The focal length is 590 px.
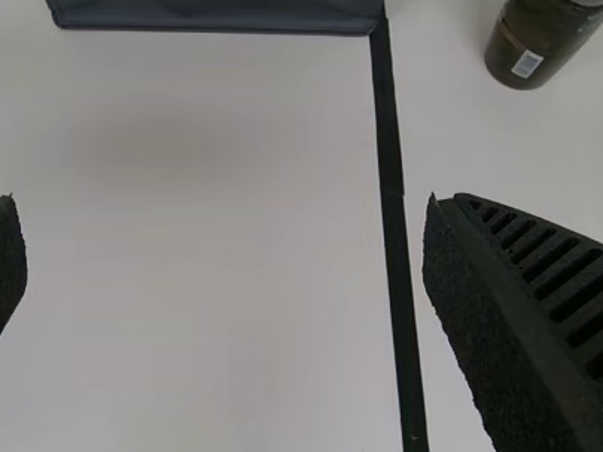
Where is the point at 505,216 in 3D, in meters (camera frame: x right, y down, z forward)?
(0.035, -0.002, 0.103)

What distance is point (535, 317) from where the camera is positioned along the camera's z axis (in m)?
0.08

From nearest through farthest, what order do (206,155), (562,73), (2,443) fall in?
(2,443)
(206,155)
(562,73)

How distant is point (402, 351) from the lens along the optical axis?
0.43 metres

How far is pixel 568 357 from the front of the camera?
75 mm

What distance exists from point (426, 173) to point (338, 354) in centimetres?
16.4

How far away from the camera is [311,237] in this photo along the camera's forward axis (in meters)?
0.46

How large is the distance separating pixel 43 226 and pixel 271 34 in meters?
0.26

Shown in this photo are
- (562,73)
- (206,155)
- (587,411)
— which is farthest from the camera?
(562,73)

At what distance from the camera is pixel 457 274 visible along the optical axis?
9.9cm

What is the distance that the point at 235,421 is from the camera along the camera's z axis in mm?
409

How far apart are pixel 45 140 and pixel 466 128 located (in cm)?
35.6

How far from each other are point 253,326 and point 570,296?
0.36 metres

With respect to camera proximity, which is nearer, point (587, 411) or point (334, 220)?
point (587, 411)

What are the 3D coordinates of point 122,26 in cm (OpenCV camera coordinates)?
(-16.3, -18.3, 51.1)

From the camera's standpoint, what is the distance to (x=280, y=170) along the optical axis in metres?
0.48

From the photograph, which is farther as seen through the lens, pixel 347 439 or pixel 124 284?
pixel 124 284

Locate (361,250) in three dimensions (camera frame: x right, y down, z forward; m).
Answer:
(0.045, 0.018, 0.457)

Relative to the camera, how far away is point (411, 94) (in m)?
0.51

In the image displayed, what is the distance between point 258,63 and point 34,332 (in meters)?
0.29

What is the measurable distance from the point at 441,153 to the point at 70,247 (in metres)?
0.31

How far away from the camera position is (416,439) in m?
0.41
